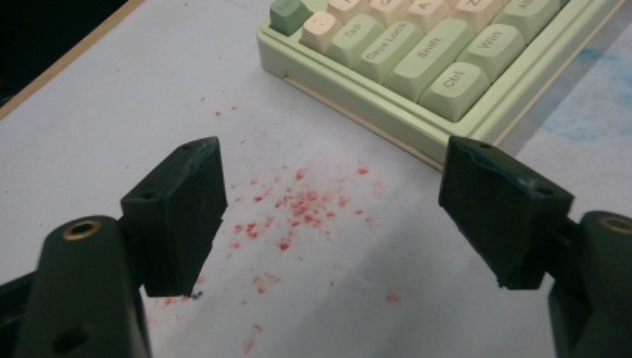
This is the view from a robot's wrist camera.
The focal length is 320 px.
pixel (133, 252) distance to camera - 7.2 centimetres
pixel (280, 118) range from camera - 18.9 centimetres
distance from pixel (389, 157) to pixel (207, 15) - 22.7 centimetres
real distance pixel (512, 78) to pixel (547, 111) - 2.7 centimetres
